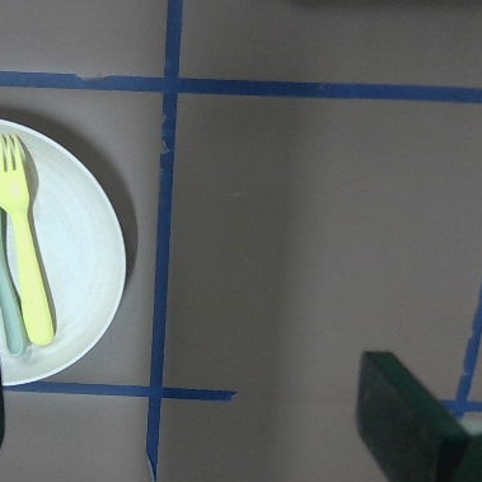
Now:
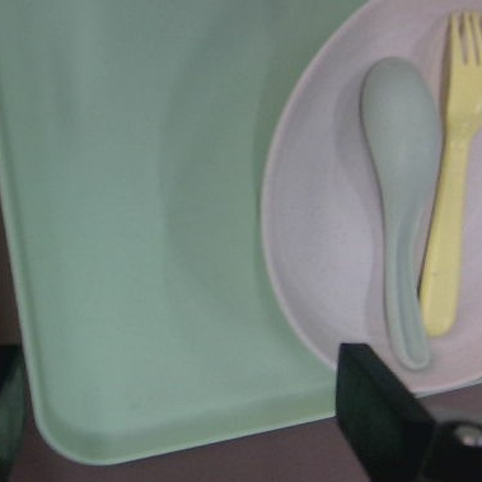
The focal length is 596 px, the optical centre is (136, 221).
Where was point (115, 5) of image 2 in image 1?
out of view
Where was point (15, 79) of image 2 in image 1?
out of view
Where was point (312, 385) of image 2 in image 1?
out of view
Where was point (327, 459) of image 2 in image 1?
out of view
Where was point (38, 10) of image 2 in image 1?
out of view
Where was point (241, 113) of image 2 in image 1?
out of view
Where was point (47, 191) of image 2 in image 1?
out of view
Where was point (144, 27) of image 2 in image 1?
out of view
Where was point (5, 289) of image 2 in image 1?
out of view
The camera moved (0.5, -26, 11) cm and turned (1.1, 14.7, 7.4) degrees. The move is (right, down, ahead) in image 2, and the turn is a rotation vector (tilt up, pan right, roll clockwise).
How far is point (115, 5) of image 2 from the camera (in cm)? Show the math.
Match in image 1: out of view, so can't triangulate
Depth by eye ≈ 23.2 cm
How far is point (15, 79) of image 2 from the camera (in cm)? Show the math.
Match in image 1: out of view, so can't triangulate
Depth by eye ≈ 23.0 cm
